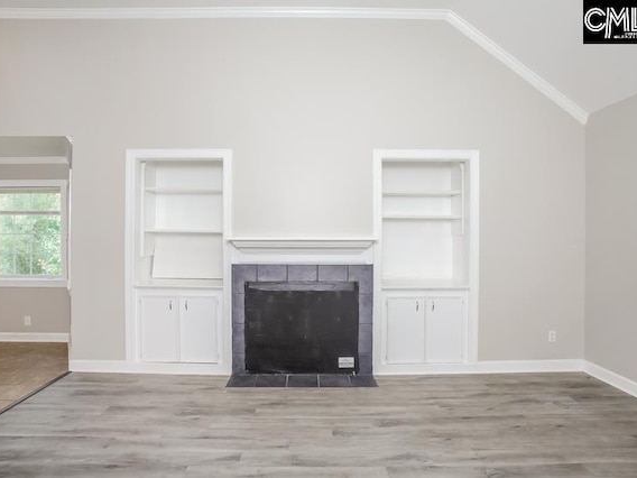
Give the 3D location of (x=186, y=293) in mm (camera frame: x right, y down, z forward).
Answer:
(-1286, 530, 3859)

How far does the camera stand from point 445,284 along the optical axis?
403cm

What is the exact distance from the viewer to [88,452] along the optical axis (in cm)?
241

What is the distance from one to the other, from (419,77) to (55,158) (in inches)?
176

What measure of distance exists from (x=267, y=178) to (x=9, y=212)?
12.4ft

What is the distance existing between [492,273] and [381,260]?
1.08 metres

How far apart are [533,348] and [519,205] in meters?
1.40

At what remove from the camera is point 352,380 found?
3.65 metres

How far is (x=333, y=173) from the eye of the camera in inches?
152

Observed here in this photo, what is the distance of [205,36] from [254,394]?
3.34 meters

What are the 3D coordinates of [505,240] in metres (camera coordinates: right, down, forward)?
(1.82, 0.02, 3.96)

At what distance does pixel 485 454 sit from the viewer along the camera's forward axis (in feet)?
8.04

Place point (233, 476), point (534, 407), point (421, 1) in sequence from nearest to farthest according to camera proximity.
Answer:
point (233, 476)
point (534, 407)
point (421, 1)

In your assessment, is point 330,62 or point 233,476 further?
point 330,62

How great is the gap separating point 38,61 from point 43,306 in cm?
299

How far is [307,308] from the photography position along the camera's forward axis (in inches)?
149

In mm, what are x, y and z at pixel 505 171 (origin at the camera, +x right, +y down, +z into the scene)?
(1818, -662, 3959)

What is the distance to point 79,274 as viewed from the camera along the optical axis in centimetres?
382

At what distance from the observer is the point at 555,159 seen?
399 cm

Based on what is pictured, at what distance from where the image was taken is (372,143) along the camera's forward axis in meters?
3.89

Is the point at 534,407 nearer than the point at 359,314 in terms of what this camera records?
Yes

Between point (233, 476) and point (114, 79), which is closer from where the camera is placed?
point (233, 476)

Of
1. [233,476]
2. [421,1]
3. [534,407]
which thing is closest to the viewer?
[233,476]
